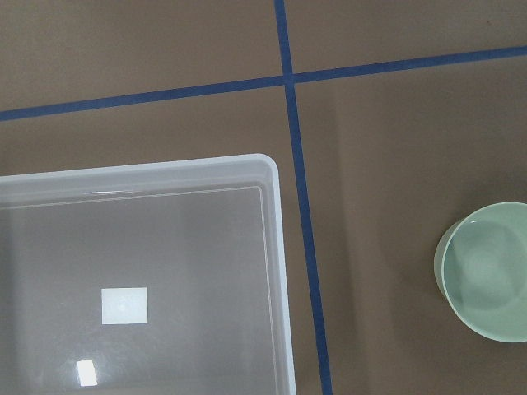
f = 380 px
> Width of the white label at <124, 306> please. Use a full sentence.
The width of the white label at <124, 306> is 0.045 m.
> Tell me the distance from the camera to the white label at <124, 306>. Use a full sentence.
The range from the camera to the white label at <124, 306> is 0.374 m.
